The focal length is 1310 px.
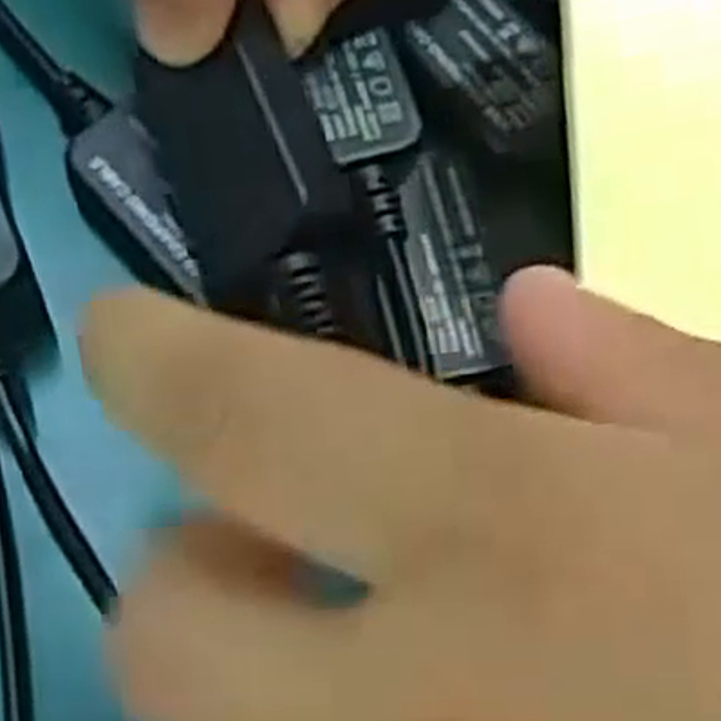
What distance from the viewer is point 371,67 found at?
0.701 ft

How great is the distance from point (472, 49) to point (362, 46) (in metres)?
0.023

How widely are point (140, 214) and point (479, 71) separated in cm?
6.3

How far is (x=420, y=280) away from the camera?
212 millimetres

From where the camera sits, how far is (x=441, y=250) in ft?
0.703

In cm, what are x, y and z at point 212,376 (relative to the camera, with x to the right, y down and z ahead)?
(-1.5, 0.2, 13.4)

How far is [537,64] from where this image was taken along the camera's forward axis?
22.9 cm

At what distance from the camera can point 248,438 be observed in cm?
13.1

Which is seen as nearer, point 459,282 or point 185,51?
point 185,51

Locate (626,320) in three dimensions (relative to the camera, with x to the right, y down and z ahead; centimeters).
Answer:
(3.2, -0.5, 16.5)

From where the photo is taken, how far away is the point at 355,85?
21.2 cm

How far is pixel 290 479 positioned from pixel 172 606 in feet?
0.074

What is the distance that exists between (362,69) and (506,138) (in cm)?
2.8

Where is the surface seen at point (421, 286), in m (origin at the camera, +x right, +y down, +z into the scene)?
(0.009, -0.012, 0.212)

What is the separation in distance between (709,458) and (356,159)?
9.6cm

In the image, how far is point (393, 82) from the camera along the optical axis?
0.213 metres

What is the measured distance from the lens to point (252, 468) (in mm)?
130

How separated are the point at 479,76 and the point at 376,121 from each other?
2.6 cm

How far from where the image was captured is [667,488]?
4.89 inches

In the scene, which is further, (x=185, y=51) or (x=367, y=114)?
(x=367, y=114)

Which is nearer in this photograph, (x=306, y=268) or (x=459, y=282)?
(x=306, y=268)
